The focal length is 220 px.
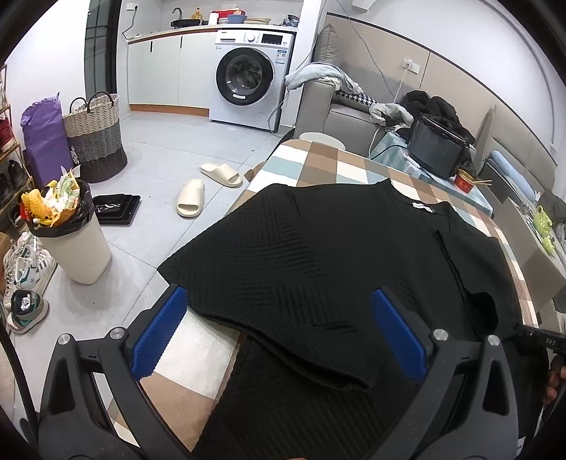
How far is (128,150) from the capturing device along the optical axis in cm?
139.7

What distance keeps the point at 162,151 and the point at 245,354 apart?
1.706 meters

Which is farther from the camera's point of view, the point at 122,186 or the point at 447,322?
the point at 122,186

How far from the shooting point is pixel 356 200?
1.226ft

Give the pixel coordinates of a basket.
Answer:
(94, 141)

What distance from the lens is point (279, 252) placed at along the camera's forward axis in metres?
0.257

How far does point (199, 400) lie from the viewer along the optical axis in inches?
5.66

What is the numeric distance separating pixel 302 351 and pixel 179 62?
8.912 feet

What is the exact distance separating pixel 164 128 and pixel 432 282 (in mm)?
2266

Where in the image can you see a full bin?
[69, 241]

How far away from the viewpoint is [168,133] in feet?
5.547

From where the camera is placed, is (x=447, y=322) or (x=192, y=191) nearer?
(x=447, y=322)

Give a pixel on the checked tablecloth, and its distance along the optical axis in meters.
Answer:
(320, 159), 0.509 meters

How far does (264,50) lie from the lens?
4.641 feet

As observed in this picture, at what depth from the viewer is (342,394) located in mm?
160

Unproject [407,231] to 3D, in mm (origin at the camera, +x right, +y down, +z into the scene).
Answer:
(218, 3, 347)

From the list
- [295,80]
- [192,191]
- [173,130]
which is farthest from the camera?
[173,130]

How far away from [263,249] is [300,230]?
2.40 inches

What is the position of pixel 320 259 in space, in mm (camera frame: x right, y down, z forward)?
(45, 35, 263)

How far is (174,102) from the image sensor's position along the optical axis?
6.717 ft
